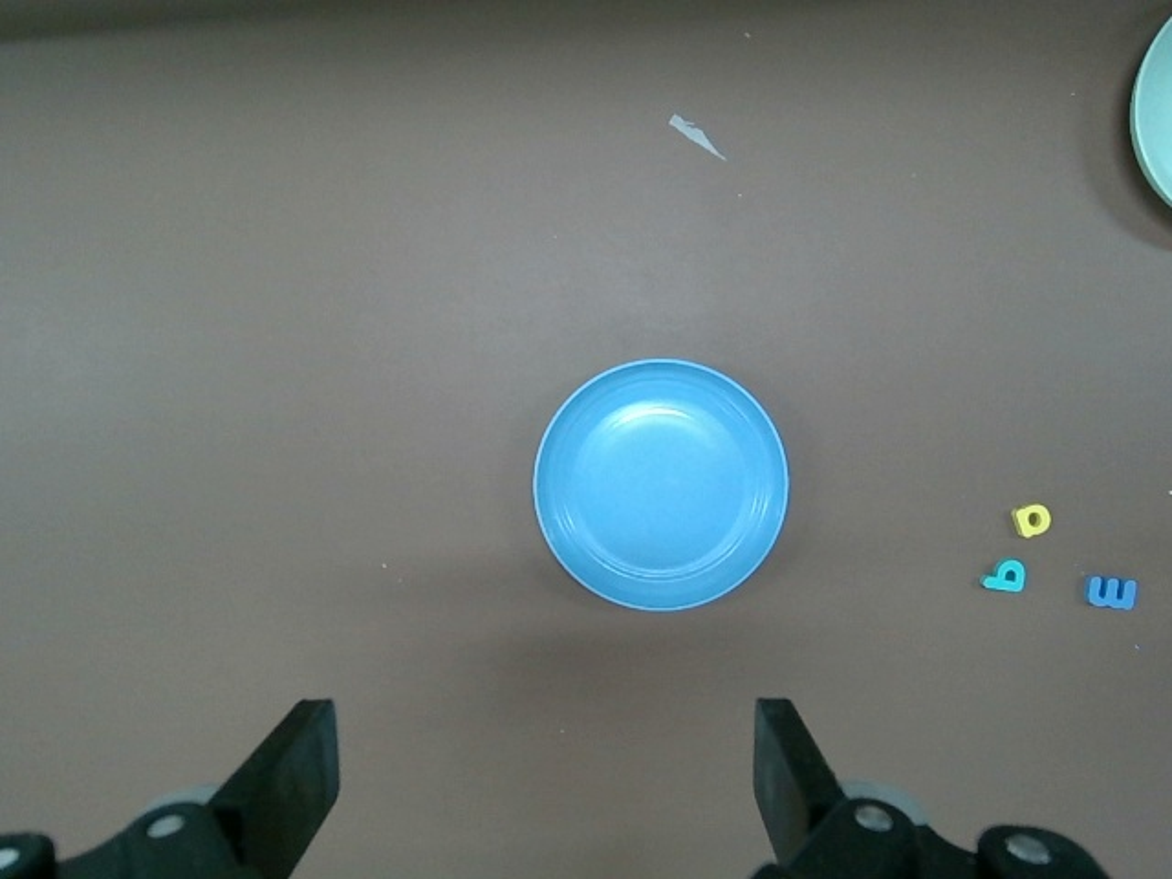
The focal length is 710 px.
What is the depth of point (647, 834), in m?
0.593
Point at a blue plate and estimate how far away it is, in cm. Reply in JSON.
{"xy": [661, 477], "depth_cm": 57.0}
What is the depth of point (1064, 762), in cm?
57.7
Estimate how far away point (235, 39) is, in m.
0.568
